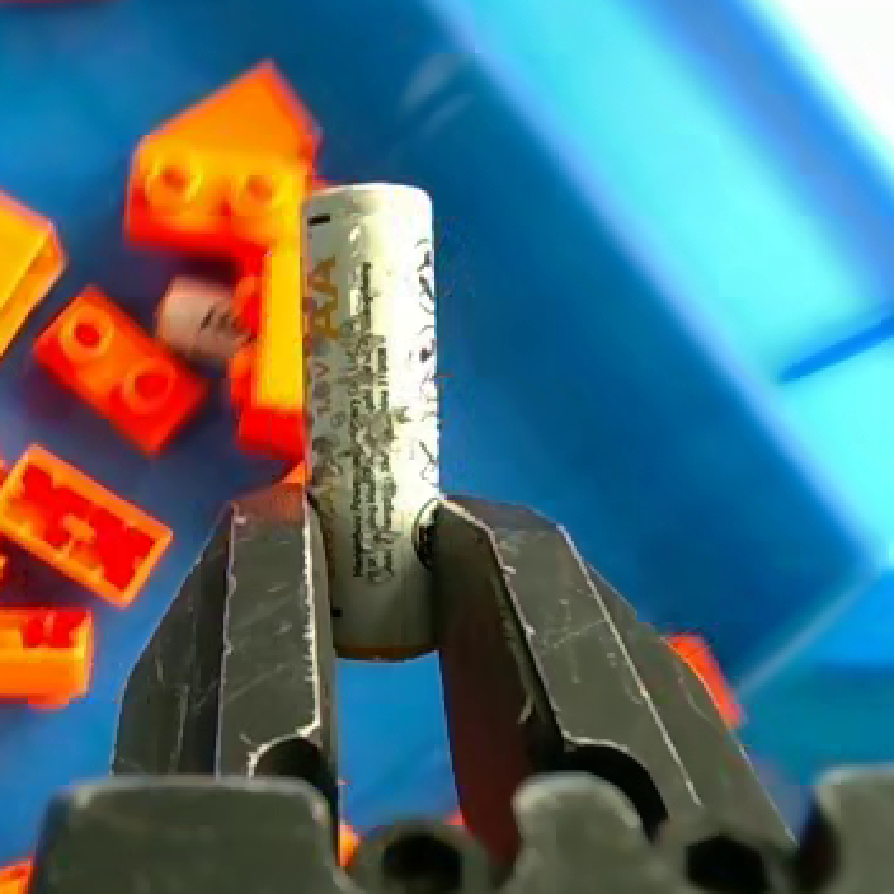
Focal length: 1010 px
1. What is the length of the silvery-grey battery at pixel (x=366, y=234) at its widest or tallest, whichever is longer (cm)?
5
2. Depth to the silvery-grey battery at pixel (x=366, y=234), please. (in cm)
11
